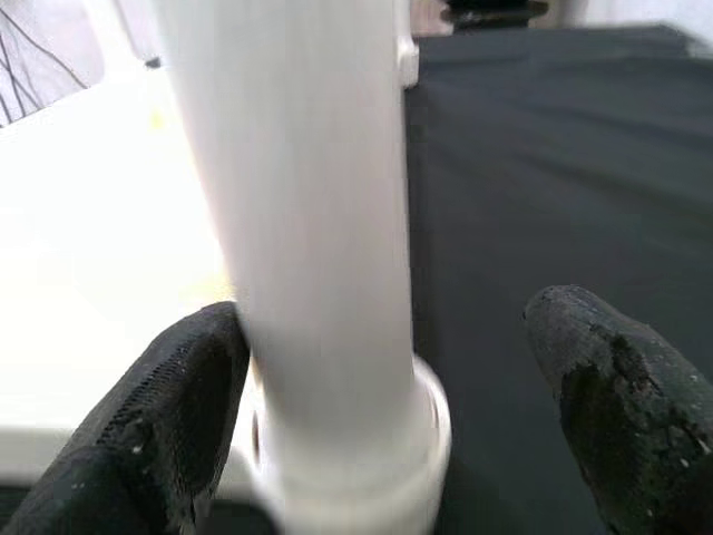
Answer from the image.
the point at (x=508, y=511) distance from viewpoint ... 130 mm.
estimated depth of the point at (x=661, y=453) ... 60 mm.
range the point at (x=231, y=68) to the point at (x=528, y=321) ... 76 mm.
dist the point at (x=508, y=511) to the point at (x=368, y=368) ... 78 mm.
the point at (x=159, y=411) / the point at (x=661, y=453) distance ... 69 mm.
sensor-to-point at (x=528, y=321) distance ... 97 mm.
